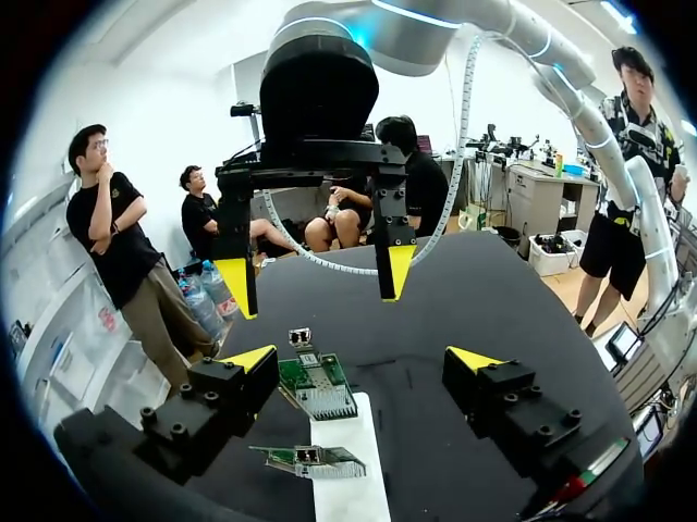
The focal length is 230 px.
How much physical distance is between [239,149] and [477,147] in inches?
111.24

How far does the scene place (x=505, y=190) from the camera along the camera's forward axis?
1.704 meters

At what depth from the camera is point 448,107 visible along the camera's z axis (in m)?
2.111

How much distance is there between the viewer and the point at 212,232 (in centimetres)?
150.4

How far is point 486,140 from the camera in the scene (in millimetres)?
1829

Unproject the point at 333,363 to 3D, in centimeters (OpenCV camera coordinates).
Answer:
(-2.1, 8.0, 17.5)

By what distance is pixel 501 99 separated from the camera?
185.6cm

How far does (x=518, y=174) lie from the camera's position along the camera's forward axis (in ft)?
4.752

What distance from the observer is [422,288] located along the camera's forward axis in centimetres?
45.1

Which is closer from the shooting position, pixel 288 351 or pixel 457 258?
pixel 288 351

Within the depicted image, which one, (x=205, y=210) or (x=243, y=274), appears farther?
(x=205, y=210)

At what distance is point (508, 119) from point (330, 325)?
123.77 inches

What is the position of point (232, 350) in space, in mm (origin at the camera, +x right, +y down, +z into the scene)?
(-243, 163, 370)

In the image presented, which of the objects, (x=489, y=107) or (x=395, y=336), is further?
(x=489, y=107)

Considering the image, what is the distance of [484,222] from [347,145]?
86.13 inches

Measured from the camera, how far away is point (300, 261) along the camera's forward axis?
0.627 metres

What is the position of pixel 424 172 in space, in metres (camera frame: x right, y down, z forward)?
(0.323, -0.467, 1.043)

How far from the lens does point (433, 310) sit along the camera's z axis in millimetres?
394

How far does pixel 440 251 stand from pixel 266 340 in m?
0.451

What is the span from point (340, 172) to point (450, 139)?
2.849 m

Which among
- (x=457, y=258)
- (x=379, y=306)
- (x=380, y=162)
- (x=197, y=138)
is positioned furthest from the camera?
(x=197, y=138)

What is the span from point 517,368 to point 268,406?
0.326m

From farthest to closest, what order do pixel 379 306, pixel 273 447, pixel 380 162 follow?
pixel 379 306, pixel 273 447, pixel 380 162
